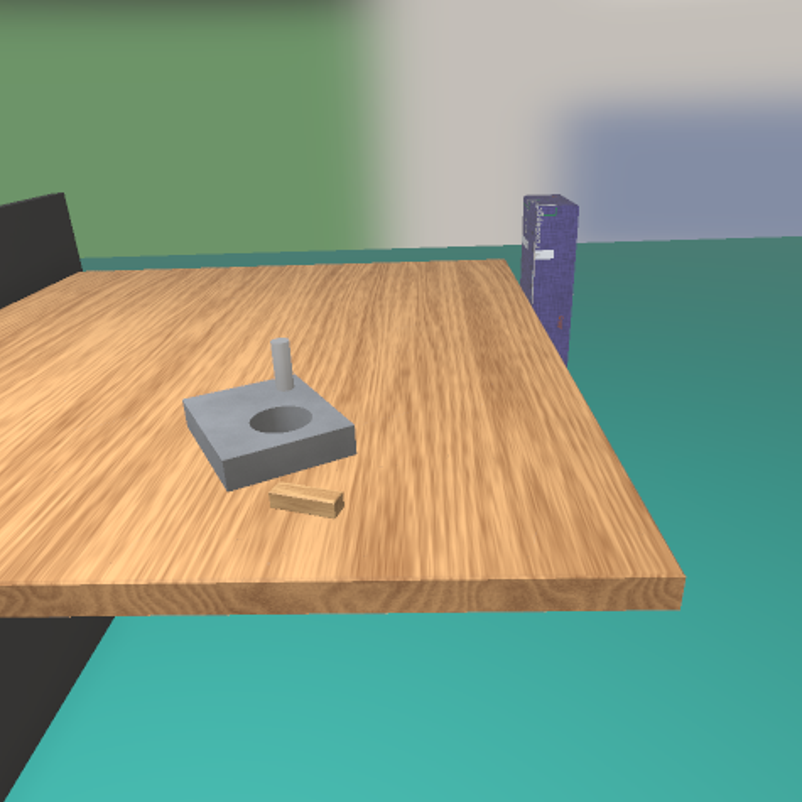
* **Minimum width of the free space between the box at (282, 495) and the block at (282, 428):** 1.2 in
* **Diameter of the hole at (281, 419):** 2.1 in
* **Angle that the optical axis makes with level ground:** 24°
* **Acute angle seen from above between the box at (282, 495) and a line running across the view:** 19°
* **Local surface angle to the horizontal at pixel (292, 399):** 2°
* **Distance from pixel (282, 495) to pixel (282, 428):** 5.0 in
